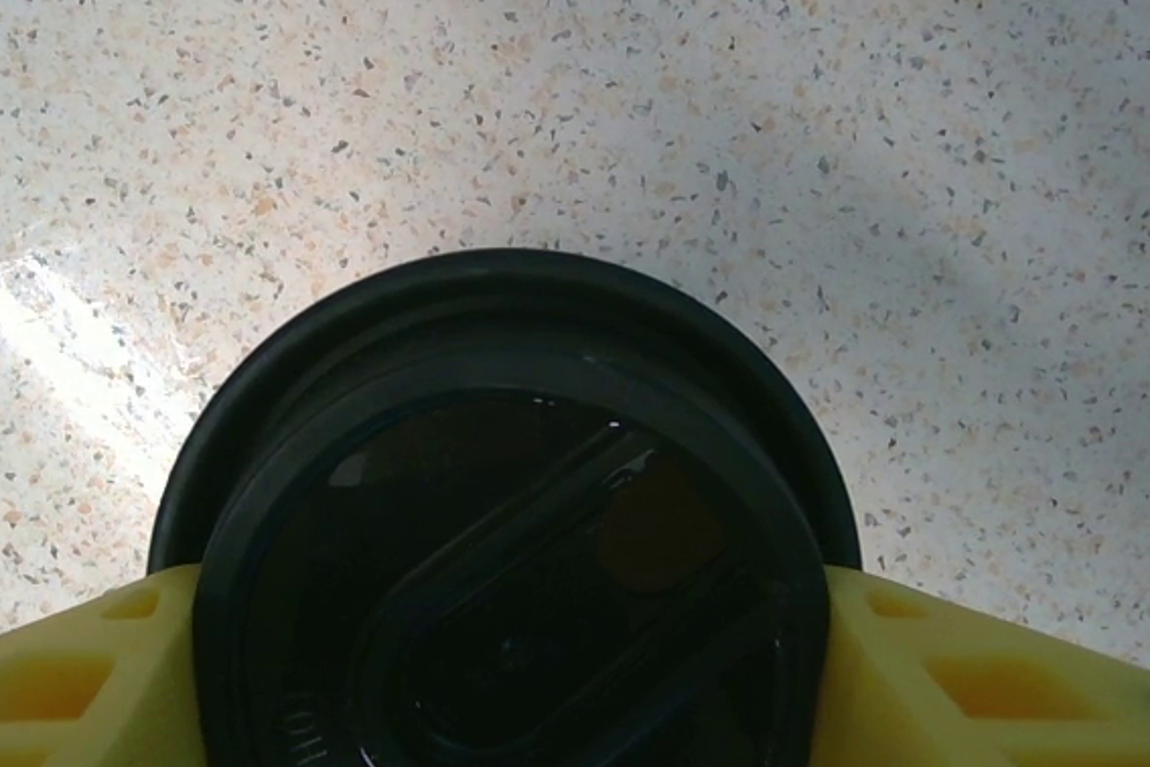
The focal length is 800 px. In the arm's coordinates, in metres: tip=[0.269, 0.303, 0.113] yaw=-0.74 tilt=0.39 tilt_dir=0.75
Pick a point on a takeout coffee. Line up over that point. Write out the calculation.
Takeout coffee: at (501, 435)
Where the gripper would land: (515, 615)
Offset right in the image ≈ -0.002 m
Offset up in the image ≈ 0.023 m
Image right, in the arm's axes = (cos(yaw), sin(yaw)) = (cos(-0.74), sin(-0.74)) = (0.738, -0.674)
Image up, in the arm's axes = (-sin(yaw), cos(yaw)) = (0.674, 0.738)
Move = offset right × image right + offset up × image up = -0.002 × (0.738, -0.674) + 0.023 × (0.674, 0.738) = (0.014, 0.018) m
Goal = tip + move = (0.269, 0.303) + (0.014, 0.018) = (0.283, 0.321) m
Length of the move = √(0.014² + 0.018²) = 0.023 m
Lined up before moving (within 0.02 m)? 0.023 ≥ 0.02, so no
